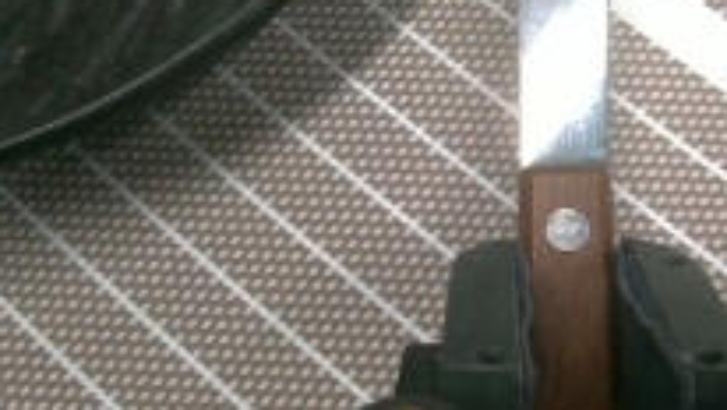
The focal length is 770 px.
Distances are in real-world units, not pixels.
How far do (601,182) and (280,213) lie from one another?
5.5 cm

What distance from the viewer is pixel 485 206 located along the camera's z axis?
0.123 metres

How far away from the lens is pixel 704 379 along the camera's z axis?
66 millimetres

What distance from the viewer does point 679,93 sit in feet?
0.403

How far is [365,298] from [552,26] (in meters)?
0.050

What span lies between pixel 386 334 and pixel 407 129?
0.112 feet

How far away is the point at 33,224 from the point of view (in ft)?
0.441

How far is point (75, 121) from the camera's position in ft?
0.367

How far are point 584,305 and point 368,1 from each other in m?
0.071

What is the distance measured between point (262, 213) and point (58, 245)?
0.109 ft

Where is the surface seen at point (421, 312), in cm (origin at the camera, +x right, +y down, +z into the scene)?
(0.9, 1.7, 12.1)

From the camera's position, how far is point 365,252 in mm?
125

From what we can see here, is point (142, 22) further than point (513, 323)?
Yes

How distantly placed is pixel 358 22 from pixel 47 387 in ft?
0.253

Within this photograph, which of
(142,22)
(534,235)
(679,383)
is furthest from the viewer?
(142,22)

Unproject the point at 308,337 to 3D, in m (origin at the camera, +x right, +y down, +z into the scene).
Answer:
(-0.008, 0.021, 0.123)

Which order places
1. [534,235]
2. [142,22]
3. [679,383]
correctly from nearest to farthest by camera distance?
[679,383], [534,235], [142,22]

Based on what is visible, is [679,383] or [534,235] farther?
[534,235]

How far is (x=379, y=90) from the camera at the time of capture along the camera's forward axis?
0.131 m

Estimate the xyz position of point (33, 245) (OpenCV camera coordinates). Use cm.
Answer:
(-5.2, 0.7, 13.3)

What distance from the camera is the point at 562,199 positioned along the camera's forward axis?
0.096m

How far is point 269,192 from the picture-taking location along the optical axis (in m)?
0.130

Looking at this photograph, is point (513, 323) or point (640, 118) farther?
point (640, 118)
